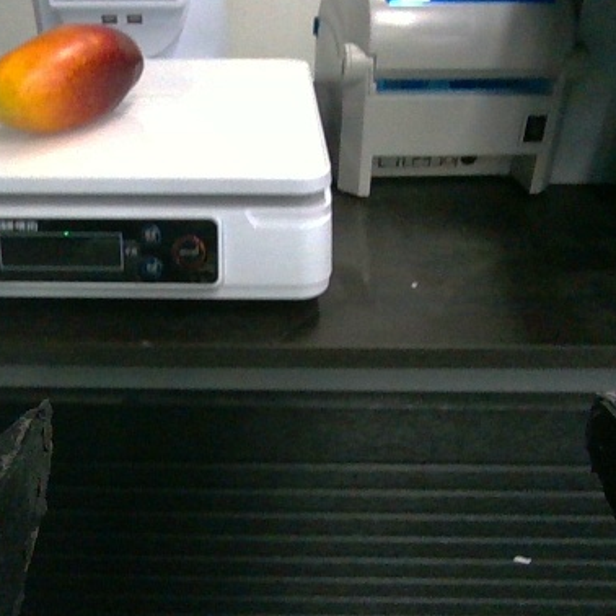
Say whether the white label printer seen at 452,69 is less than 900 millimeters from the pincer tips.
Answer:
yes
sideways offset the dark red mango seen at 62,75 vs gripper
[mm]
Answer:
left by 123 millimeters
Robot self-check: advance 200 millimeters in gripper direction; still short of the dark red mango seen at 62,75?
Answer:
yes
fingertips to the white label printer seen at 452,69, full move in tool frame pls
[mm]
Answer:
right by 135 millimeters, down by 39 millimeters and forward by 427 millimeters
